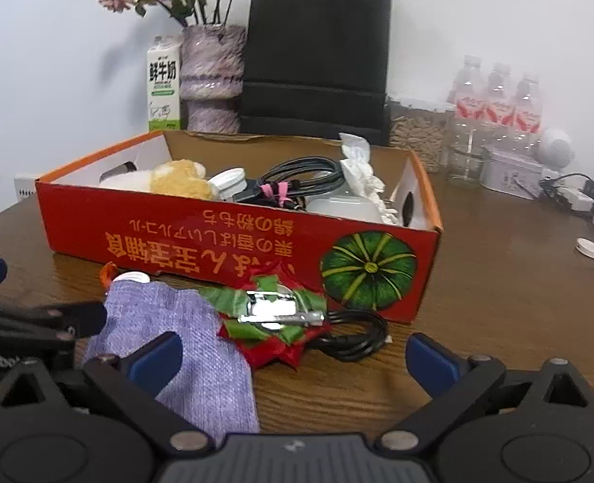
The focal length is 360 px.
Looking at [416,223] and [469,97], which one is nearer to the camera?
[416,223]

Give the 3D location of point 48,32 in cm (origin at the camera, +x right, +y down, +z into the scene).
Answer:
(-74.2, -63.4, 74.1)

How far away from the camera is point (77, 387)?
0.238 ft

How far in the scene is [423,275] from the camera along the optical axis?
0.688ft

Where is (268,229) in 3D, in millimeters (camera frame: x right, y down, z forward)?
(-18, -7, 218)

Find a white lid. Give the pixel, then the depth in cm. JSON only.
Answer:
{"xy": [589, 248], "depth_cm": 34.6}

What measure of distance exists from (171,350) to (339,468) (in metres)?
0.088

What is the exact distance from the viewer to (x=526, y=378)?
7.6 cm

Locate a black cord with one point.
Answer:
(353, 340)

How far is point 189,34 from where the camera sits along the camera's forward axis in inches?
22.25

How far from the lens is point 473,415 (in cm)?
6.6

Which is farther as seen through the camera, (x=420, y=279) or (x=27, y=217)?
(x=27, y=217)

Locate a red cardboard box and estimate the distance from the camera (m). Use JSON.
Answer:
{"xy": [180, 235], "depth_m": 0.236}

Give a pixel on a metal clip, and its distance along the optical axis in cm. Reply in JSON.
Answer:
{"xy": [271, 313], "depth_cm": 18.5}

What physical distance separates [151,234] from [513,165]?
55.4 centimetres

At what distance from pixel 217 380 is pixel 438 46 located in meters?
0.675

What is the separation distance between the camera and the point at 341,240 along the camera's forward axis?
0.690 ft

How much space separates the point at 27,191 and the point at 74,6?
0.667 m

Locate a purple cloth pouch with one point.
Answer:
[185, 337]

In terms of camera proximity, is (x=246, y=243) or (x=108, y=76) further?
(x=108, y=76)

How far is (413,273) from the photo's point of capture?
0.689ft

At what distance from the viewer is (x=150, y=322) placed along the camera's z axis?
0.197 metres
